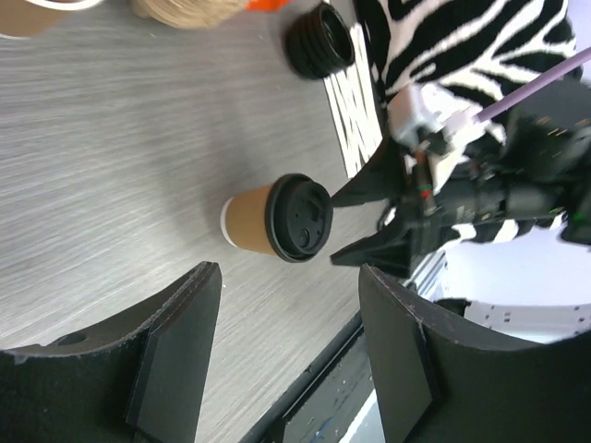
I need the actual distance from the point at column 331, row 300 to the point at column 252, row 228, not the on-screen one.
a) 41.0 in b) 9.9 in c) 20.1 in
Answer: b
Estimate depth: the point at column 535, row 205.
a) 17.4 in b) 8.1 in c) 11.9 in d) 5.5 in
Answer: c
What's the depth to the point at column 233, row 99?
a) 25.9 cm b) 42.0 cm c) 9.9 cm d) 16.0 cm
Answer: b
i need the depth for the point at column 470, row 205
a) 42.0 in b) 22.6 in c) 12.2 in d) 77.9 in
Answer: c
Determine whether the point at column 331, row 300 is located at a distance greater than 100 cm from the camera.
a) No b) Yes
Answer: a
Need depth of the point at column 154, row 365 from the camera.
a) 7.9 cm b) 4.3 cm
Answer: a
